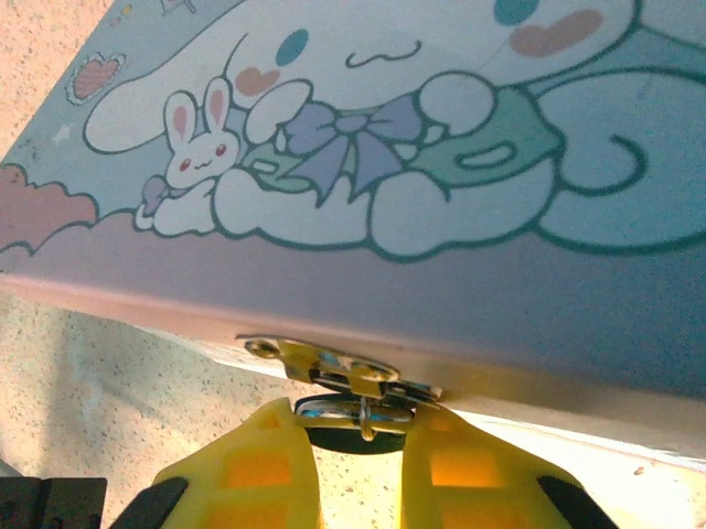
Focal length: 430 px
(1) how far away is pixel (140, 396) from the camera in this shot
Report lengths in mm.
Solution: 280 millimetres
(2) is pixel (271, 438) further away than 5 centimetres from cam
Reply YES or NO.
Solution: YES
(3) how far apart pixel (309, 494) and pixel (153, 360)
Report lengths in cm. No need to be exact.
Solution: 24 centimetres
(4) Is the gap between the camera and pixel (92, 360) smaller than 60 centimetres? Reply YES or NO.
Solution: YES
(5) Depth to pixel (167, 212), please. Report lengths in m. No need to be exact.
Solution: 0.06 metres
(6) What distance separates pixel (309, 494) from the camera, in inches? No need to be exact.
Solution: 2 inches
